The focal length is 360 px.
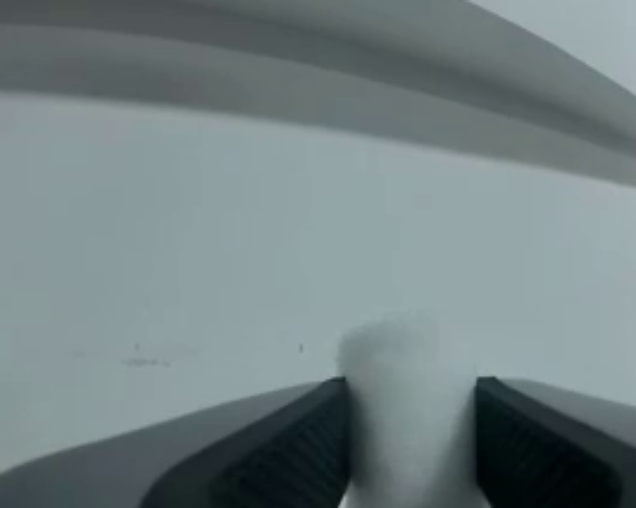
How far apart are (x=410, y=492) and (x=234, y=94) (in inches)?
17.36

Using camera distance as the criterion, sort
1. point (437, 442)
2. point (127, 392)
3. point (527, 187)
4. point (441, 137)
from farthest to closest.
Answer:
point (527, 187) → point (441, 137) → point (127, 392) → point (437, 442)

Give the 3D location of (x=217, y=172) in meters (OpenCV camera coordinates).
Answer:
(-0.118, -0.092, 0.415)

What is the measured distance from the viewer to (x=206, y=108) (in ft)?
1.348

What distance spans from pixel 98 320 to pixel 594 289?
88.3 centimetres

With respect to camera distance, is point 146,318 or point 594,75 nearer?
point 146,318

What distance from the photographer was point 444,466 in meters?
0.090

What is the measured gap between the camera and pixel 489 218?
550mm

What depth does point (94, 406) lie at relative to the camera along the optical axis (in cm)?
36.2

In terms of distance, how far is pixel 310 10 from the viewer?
0.410m

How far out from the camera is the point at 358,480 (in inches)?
3.91

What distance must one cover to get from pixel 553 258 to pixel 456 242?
0.259 metres

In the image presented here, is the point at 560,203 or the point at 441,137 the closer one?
the point at 441,137

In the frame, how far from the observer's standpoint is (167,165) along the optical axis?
0.396 m

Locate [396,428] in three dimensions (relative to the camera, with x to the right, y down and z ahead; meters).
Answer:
(0.020, 0.048, 0.094)

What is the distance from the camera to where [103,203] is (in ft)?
1.226

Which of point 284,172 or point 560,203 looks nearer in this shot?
point 284,172

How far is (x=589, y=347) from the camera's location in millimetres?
637

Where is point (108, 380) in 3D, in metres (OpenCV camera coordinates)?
(-0.226, 0.136, 0.369)

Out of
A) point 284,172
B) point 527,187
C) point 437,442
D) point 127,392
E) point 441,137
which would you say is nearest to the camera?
point 437,442

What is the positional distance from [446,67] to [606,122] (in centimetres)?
52.5

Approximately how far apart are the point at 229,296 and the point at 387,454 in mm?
343

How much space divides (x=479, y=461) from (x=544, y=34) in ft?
1.909
